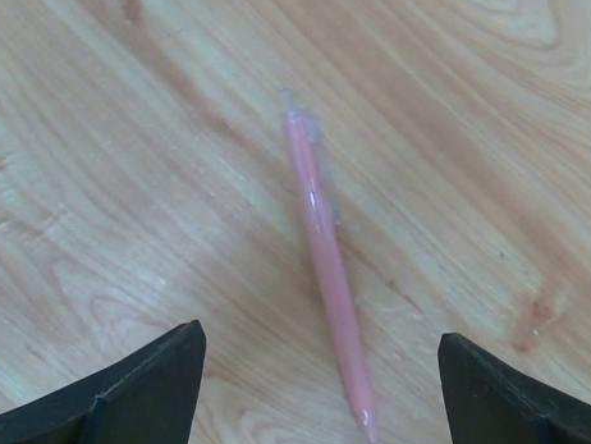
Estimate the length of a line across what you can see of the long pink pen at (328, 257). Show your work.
Real size ≈ 14.5 cm
Edge pixels: (294, 100), (369, 441)
Size in the image = √((369 − 294)² + (441 − 100)²) = 349 px
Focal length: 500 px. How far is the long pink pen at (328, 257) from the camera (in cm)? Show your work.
Depth = focal length × real size ÷ size in the image = 500 × 14.5 ÷ 349 = 20.8 cm
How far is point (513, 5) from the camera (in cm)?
21.2
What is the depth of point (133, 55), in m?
0.191
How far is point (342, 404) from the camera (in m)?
0.211
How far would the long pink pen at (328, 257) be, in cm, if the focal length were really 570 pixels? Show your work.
Depth = focal length × real size ÷ size in the image = 570 × 14.5 ÷ 349 = 23.7 cm
